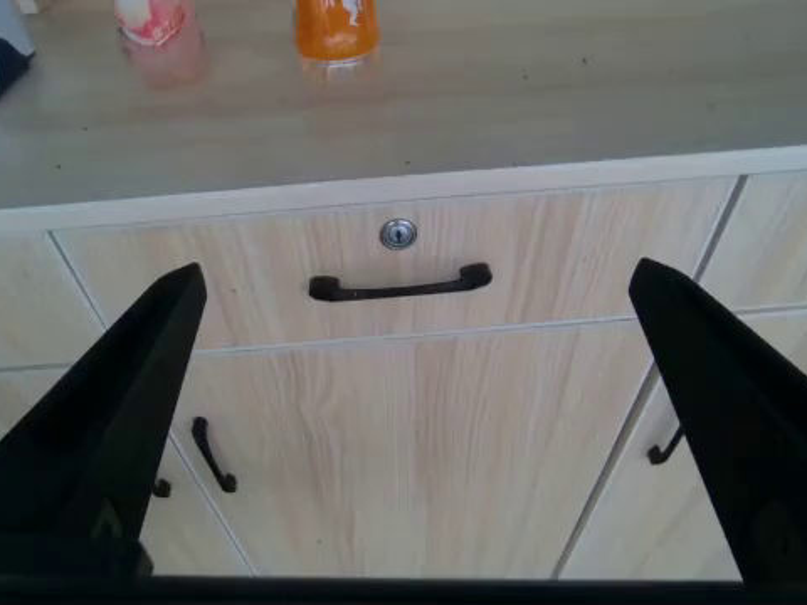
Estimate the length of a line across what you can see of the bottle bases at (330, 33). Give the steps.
Actual size: about 6.5 cm
Edge pixels: (295, 33), (379, 33)
Size in pixels = 379 - 295 = 84 px
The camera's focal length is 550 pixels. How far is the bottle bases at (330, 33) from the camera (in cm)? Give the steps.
Depth = focal length * actual size / size in pixels = 550 * 6.5 / 84 = 42.6 cm
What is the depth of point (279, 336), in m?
0.421
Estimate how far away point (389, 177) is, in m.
0.335
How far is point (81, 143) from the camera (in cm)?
39.8
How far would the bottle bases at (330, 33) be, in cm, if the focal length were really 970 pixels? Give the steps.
Depth = focal length * actual size / size in pixels = 970 * 6.5 / 84 = 75.1 cm
